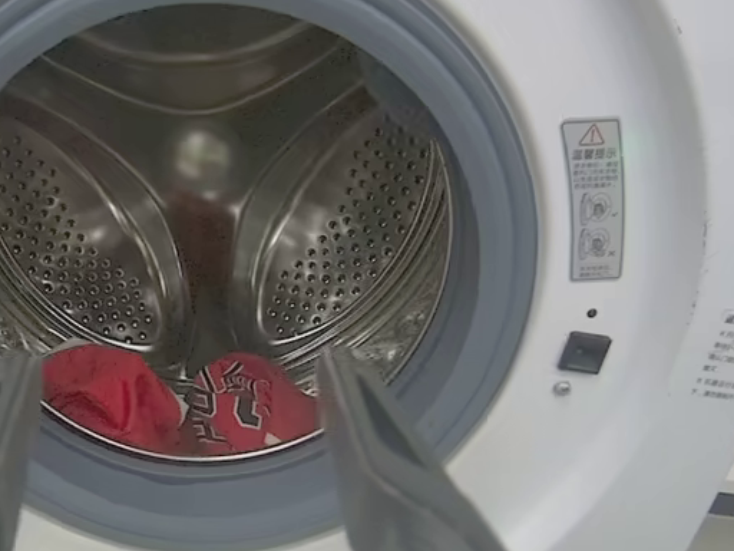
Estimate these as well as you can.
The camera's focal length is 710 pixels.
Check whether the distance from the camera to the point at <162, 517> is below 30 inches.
Yep.
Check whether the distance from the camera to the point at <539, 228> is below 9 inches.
Nope.
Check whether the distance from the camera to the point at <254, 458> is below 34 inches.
Yep.
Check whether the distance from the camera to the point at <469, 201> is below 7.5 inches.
Nope.
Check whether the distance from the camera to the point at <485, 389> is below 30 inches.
Yep.
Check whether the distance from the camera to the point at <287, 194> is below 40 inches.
Yep.
